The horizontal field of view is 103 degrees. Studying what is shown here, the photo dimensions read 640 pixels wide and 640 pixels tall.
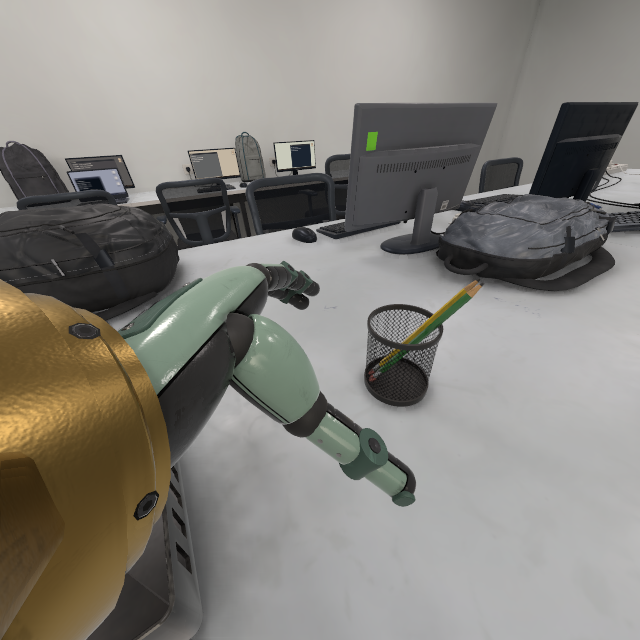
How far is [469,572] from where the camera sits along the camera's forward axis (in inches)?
7.47

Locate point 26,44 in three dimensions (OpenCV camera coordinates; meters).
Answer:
(-2.004, -1.881, 1.739)

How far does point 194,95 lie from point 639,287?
3103mm

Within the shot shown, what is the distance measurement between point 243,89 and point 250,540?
3.23m

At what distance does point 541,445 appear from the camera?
0.26 m

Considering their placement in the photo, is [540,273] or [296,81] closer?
[540,273]

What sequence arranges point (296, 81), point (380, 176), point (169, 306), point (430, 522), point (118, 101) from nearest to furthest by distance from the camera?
point (169, 306), point (430, 522), point (380, 176), point (118, 101), point (296, 81)

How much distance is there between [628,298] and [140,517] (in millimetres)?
749

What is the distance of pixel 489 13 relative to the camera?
3.05 metres

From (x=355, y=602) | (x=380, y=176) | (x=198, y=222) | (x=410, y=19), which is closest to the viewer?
(x=355, y=602)

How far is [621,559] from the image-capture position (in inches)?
7.52

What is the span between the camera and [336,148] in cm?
299.6

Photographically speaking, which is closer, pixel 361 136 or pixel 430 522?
pixel 430 522

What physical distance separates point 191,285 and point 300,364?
0.04 metres

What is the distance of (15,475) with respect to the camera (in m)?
0.02

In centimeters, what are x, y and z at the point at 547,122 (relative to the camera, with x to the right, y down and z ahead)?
(317.0, -275.2, 354.9)

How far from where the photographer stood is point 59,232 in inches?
18.58

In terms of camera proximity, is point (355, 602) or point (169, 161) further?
point (169, 161)

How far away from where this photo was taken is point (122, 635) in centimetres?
17.2

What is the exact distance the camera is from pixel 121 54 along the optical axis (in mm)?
1944

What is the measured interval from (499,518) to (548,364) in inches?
9.45

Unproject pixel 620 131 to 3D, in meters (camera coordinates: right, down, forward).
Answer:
(1.068, -0.670, 0.905)

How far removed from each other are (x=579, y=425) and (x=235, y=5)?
339.2 cm
